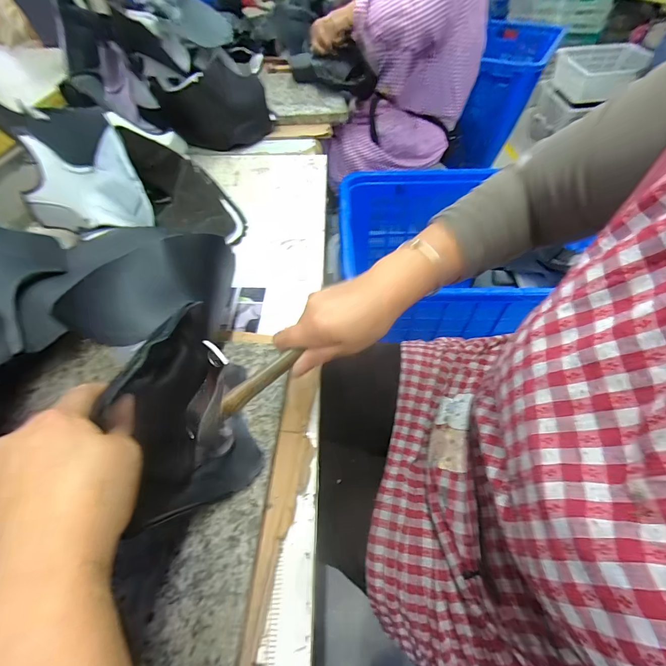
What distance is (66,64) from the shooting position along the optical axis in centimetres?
102.1

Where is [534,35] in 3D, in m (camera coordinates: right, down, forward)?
(0.886, -1.310, 1.452)

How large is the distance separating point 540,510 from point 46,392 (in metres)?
0.472

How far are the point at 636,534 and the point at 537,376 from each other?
0.092 m

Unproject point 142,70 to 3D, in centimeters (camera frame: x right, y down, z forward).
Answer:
(-45.9, -63.0, 79.4)

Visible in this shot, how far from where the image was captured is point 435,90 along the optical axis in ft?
3.168

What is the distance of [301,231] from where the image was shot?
589mm

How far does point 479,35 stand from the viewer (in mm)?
923

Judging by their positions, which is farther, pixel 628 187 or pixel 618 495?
pixel 628 187

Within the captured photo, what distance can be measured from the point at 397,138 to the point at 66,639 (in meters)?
1.221

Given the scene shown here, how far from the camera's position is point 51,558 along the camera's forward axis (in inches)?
5.54

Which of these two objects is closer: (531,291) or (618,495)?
(618,495)

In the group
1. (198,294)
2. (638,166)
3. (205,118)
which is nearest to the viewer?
(638,166)

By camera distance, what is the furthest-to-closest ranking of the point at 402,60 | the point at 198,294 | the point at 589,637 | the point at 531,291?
the point at 402,60
the point at 531,291
the point at 198,294
the point at 589,637

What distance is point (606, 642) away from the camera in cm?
14.6

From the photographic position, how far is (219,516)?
0.287 meters

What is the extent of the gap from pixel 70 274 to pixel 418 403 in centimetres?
46.9

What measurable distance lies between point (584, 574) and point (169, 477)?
281 mm

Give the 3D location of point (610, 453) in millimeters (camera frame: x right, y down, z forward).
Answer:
(142, 61, 169)

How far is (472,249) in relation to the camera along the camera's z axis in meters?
0.334

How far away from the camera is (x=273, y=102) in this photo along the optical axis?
0.944 m

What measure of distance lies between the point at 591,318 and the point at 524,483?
107mm
